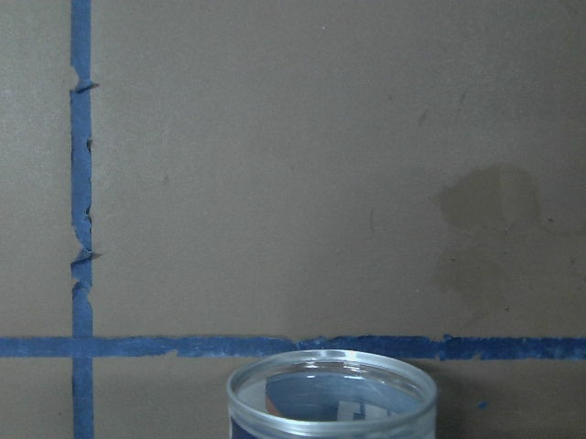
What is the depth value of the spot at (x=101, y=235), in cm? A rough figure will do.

The spot at (x=101, y=235) sits about 21cm away.

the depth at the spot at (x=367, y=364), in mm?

It's about 194mm away.

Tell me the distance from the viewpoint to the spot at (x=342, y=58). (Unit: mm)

202mm from the camera.

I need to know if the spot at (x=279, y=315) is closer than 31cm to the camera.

yes

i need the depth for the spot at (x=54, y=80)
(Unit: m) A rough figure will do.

0.21m from the camera.

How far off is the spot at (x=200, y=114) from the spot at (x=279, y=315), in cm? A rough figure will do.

roughly 10cm

